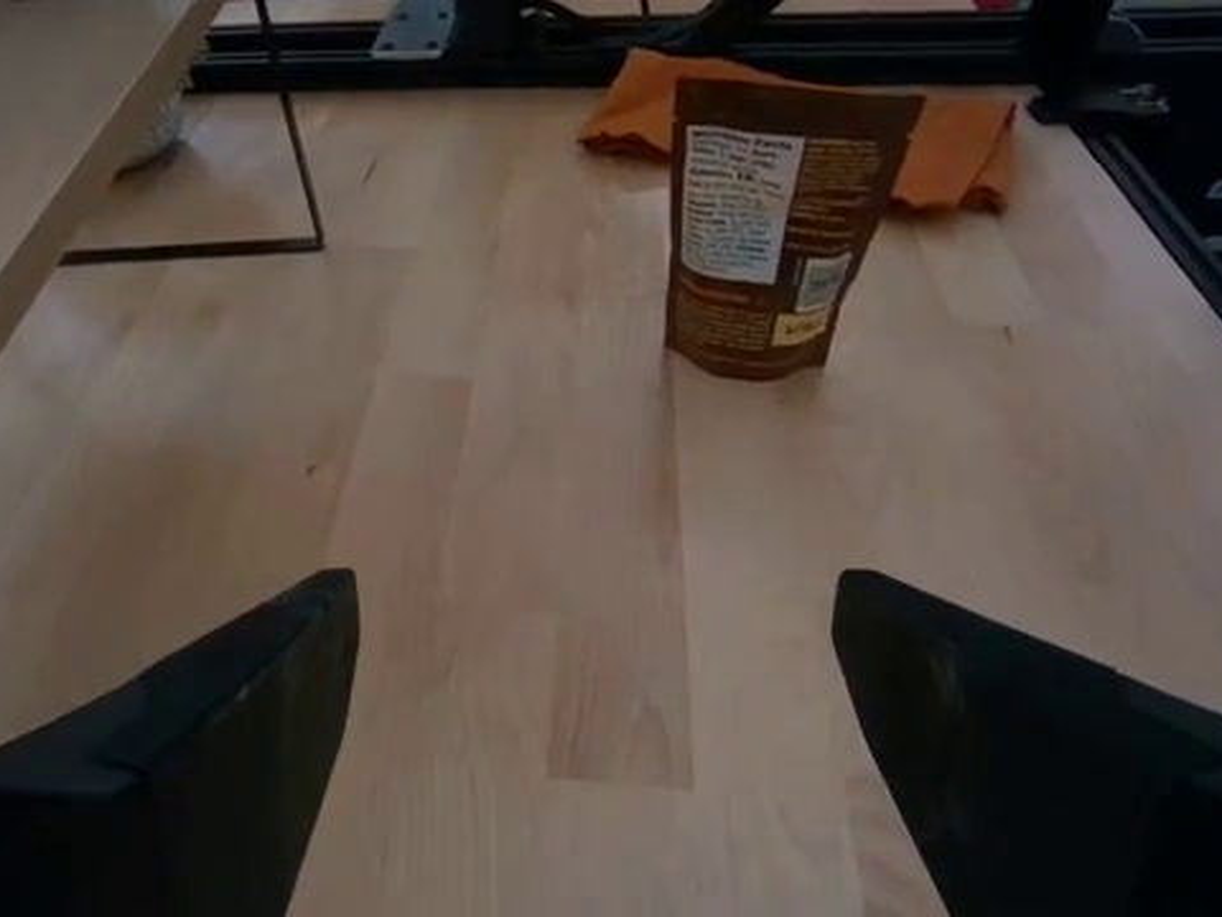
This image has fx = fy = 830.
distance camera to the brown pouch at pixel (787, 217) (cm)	30.2
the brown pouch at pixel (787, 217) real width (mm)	75
